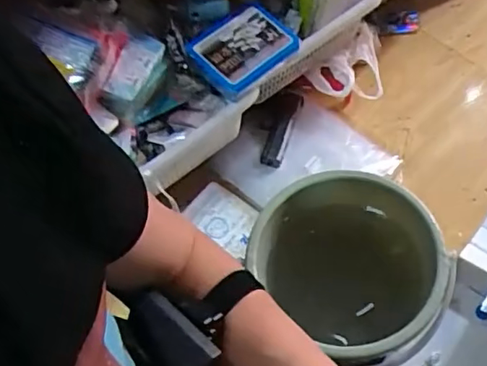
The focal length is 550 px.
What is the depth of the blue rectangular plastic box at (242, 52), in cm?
81.0
